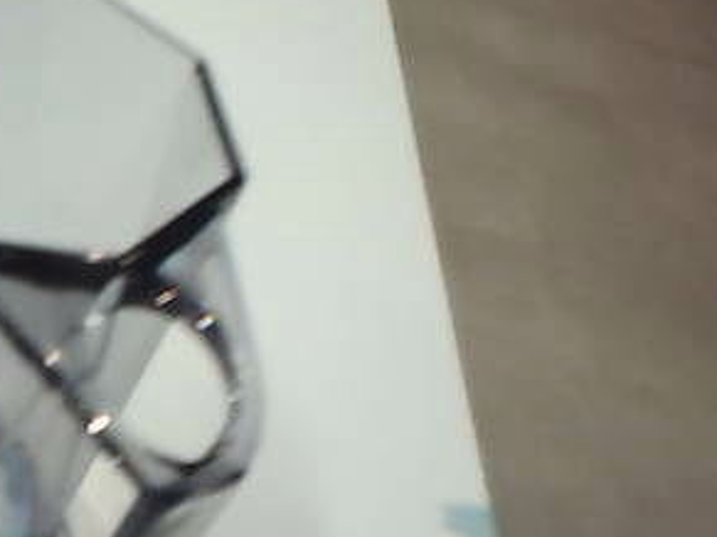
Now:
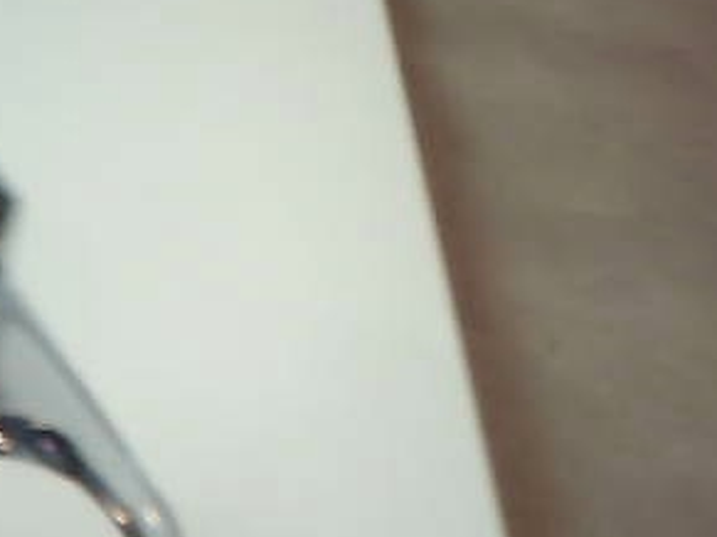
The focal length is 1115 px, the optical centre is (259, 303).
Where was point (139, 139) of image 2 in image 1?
hidden
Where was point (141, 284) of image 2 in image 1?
hidden
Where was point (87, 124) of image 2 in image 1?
hidden
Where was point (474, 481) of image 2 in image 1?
[448, 410]
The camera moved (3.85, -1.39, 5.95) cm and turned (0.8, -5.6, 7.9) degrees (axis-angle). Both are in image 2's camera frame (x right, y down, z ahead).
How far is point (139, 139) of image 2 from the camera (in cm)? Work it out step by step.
Match in image 1: hidden, so can't triangulate
Depth by eye ≈ 31.3 cm
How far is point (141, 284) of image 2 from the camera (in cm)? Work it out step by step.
Match in image 1: hidden, so can't triangulate
Depth by eye ≈ 26.7 cm
